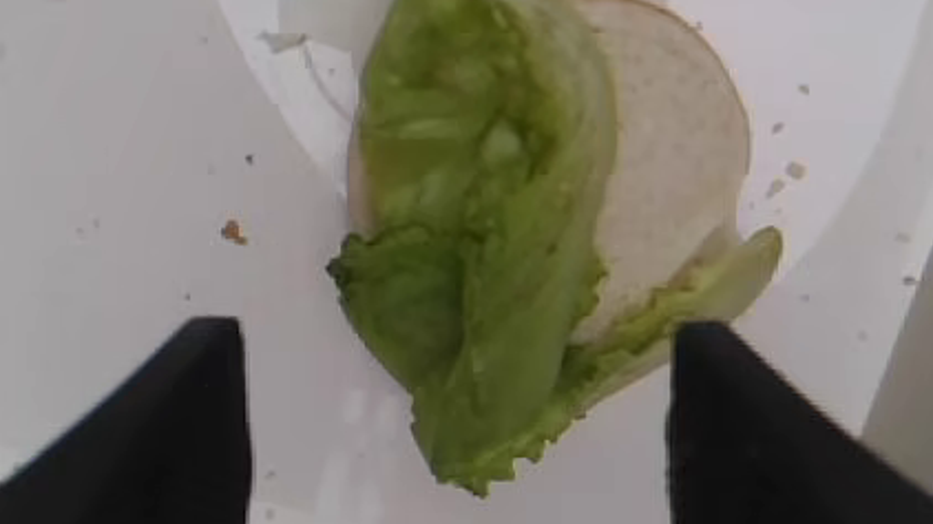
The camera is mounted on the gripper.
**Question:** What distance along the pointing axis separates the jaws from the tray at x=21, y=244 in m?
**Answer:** It's 0.128 m.

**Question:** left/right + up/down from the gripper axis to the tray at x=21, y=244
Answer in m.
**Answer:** It's 0.103 m to the left and 0.050 m down in the gripper's frame.

